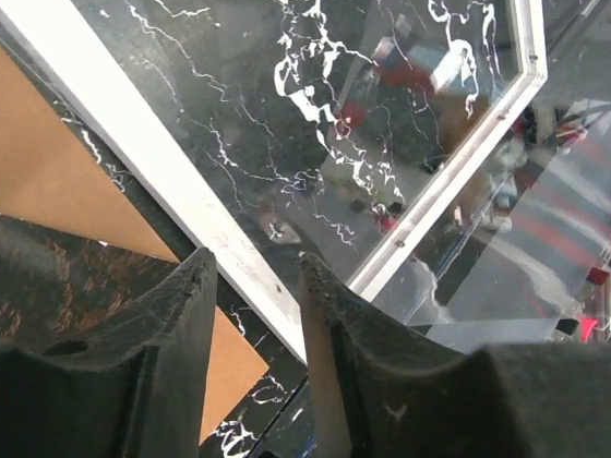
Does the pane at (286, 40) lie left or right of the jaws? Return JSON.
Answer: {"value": "right"}
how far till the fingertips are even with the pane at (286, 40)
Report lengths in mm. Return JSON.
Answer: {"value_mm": 162}
